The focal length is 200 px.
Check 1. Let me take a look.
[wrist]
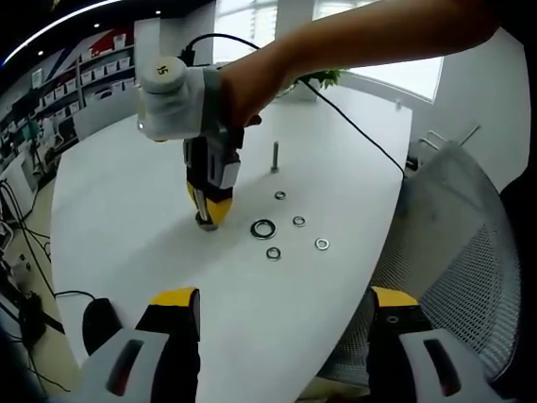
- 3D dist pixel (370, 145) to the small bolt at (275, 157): 36.0cm.
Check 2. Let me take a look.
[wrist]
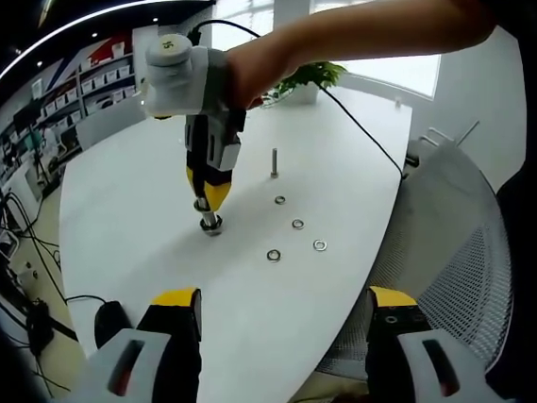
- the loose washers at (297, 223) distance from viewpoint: 30.2cm.
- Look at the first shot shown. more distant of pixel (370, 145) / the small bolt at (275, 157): Pixel (370, 145).
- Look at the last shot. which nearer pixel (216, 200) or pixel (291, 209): Pixel (216, 200).
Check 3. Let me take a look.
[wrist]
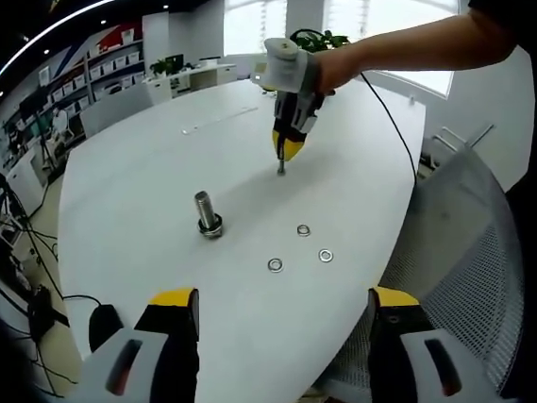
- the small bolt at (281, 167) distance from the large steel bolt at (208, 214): 17.7cm.
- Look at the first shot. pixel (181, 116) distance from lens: 13.8cm.
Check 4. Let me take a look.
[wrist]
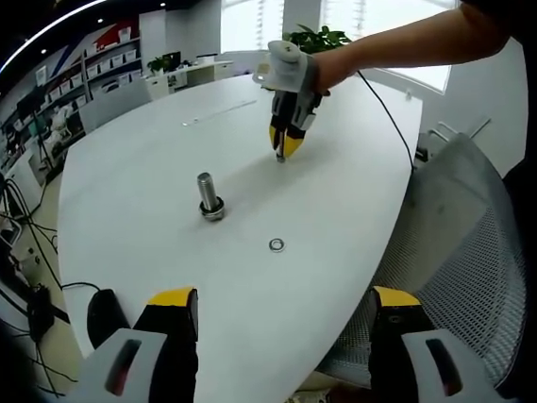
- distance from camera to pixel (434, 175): 28.7cm.
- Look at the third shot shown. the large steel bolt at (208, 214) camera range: 24.0cm.
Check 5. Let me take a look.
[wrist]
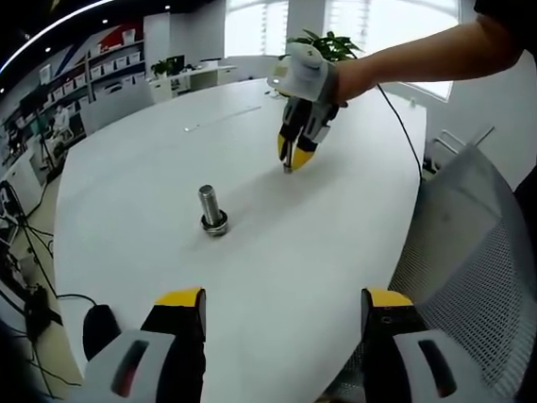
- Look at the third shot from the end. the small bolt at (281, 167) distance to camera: 36.3cm.
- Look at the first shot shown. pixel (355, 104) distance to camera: 102.0cm.
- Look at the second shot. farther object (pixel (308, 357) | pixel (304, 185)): Pixel (304, 185).
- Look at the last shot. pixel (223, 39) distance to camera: 295.7cm.
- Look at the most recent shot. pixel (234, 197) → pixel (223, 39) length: 425.9cm.
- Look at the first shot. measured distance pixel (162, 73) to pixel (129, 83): 436.4cm.
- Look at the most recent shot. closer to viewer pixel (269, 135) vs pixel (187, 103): Pixel (269, 135).
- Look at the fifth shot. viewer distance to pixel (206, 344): 15.0cm.
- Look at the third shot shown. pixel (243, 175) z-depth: 36.9cm.
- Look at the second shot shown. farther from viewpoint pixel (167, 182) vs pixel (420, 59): Pixel (420, 59).
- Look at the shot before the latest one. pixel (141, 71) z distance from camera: 278.8cm.
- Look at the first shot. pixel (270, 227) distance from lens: 27.5cm.
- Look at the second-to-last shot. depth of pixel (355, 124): 55.2cm.
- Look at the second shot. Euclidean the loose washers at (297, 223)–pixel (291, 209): 3.1cm.
